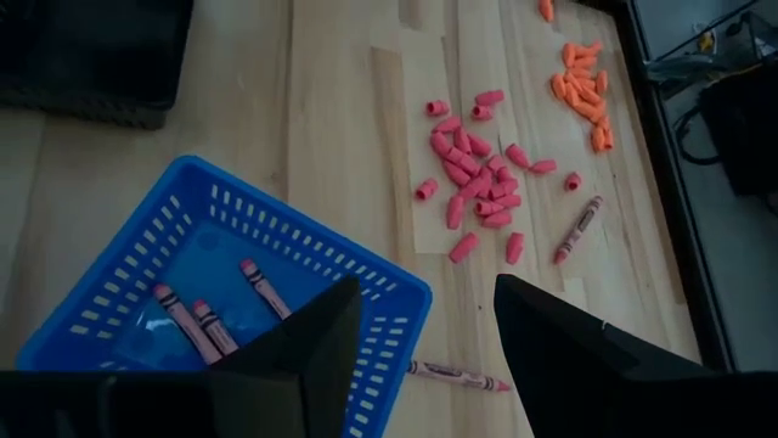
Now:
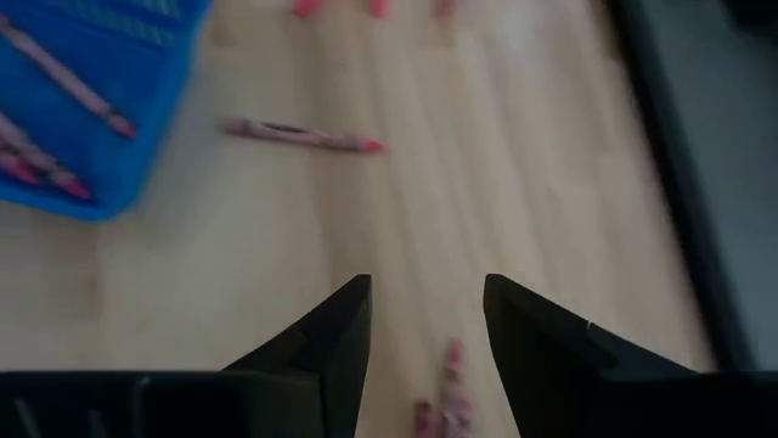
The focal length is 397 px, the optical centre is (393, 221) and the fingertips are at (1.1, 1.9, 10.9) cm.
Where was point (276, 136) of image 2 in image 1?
[432, 376]
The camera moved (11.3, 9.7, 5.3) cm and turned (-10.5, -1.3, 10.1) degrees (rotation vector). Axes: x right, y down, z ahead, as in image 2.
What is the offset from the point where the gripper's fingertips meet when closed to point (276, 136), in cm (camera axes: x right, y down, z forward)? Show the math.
Same point in image 1: (432, 376)
Lens distortion: small
With the camera's turn undone = (432, 376) rotated by (10.5, 1.3, -10.1) degrees = (458, 288)
Disparity in x = 458 - 276 = 182 px
Pixels from centre = 458 - 393 = 65 px
Depth = (focal length * move right - pixels from centre * move ahead) / disparity = (397 * 11.3 - 65 * 5.3) / 182 = (4486.1 - 344.5) / 182 = 4141.6 / 182 = 22.8 cm
Right of the camera = (x - centre x) * depth / focal length = (276 - 393) * 22.8 / 397 = -6.7 cm
Down from the camera = (y - centre y) * depth / focal length = (136 - 221) * 22.8 / 397 = -4.9 cm
From the fingertips = (right, down, depth) - fingertips = (-6.7, -4.9, 22.8) - (1.1, 1.9, 10.9) = (-7.8, -6.8, 11.9) cm
Would closing now pinch that exact spot? no
